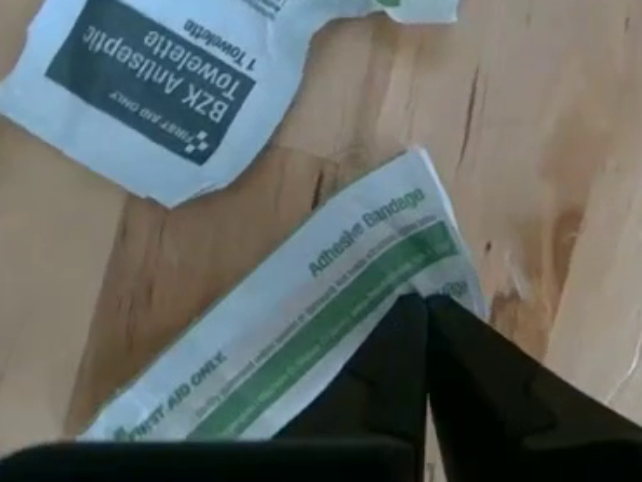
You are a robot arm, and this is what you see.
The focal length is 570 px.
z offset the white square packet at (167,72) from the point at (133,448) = 6.0 cm
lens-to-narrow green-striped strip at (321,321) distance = 10.1 cm
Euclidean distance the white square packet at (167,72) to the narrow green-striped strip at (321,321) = 5.0 cm
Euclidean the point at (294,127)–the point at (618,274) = 6.2 cm
